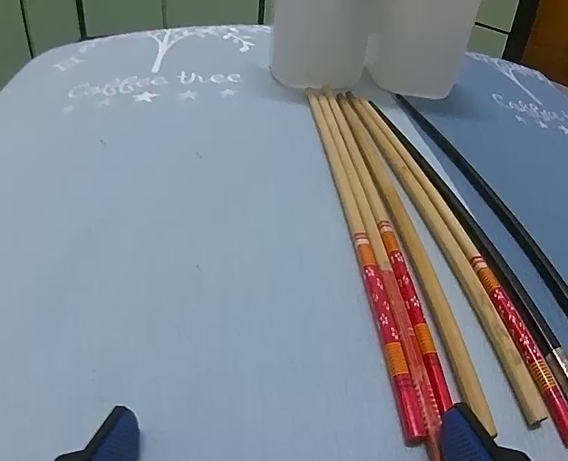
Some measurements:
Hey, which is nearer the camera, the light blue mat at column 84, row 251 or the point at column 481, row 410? The point at column 481, row 410.
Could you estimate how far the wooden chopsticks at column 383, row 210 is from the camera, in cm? 18.6 cm.
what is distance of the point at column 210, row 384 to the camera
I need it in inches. 4.9 in.
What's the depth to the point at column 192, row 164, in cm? 21.3 cm.
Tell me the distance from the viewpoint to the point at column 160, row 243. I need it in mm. 170 mm.
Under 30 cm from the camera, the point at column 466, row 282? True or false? True.
